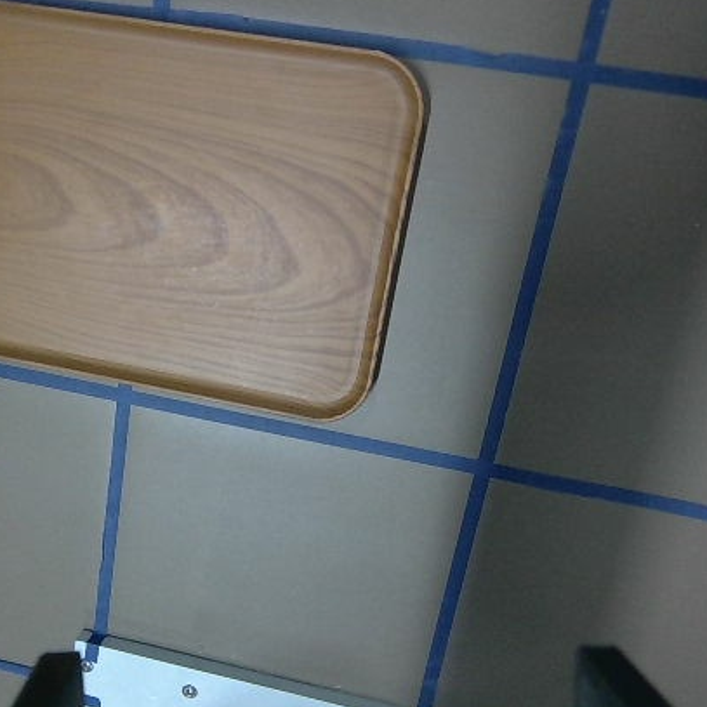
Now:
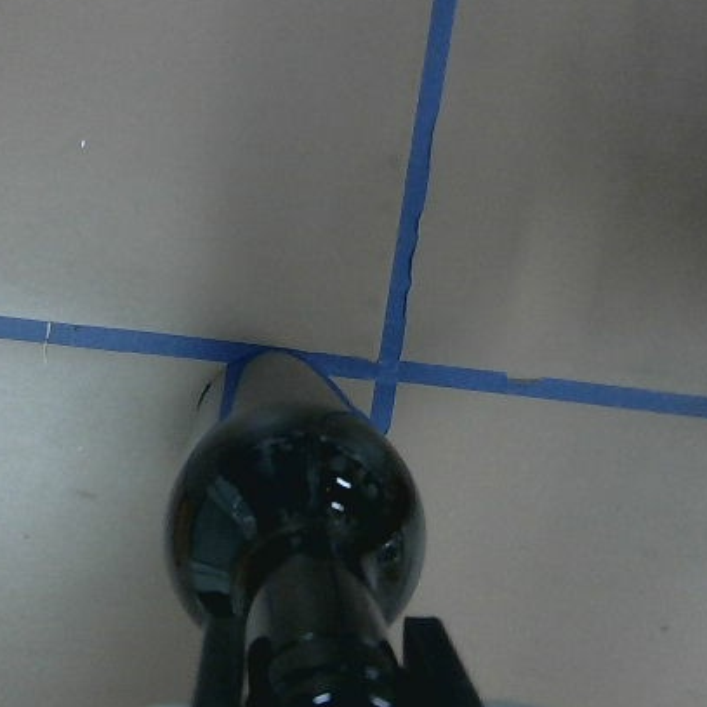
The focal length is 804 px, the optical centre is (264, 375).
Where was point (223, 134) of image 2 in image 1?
out of view
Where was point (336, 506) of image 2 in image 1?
out of view
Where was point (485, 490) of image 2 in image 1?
out of view
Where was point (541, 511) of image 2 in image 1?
out of view
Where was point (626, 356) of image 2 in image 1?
out of view
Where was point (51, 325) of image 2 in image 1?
out of view
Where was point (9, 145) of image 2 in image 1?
out of view
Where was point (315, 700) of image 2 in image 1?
out of view
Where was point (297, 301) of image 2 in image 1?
out of view
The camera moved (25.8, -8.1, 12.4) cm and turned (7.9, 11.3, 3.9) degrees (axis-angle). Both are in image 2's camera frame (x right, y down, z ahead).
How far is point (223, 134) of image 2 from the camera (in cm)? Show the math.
Match in image 1: out of view, so can't triangulate
Depth by eye ≈ 34.7 cm
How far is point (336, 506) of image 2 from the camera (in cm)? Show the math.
Match in image 1: out of view, so can't triangulate
Depth by eye ≈ 19.1 cm
